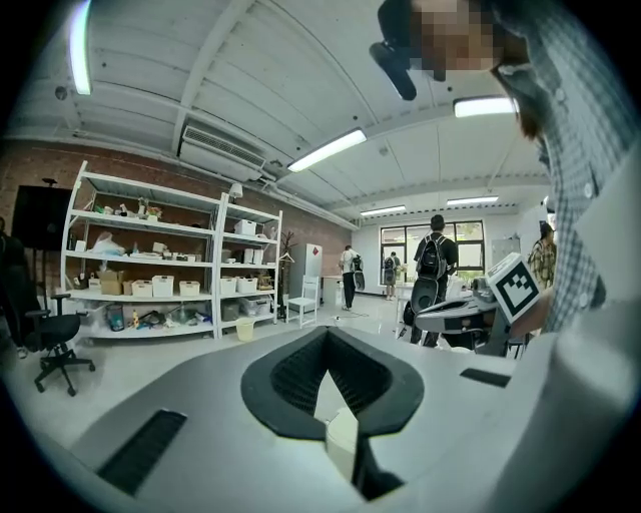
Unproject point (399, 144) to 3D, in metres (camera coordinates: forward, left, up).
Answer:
(1.827, -1.104, 1.650)

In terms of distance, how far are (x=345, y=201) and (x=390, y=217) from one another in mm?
2004

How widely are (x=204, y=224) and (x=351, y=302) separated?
11.105 feet

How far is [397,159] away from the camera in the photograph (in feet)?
7.129

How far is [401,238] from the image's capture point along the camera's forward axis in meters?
5.031

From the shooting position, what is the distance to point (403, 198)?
3679mm

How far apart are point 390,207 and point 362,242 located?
7.652ft

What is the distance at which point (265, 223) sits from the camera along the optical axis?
9.494 ft

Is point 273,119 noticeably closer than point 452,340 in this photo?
No

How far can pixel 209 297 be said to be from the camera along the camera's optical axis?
5.402ft

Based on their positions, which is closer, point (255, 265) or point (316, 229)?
point (255, 265)

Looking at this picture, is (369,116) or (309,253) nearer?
(369,116)

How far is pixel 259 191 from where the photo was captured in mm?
2770

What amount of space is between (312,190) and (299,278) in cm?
210.6

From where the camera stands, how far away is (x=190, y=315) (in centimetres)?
169.0

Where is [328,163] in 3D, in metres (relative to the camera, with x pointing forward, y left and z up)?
(2.475, -0.058, 1.647)

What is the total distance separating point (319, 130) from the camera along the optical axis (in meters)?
1.716
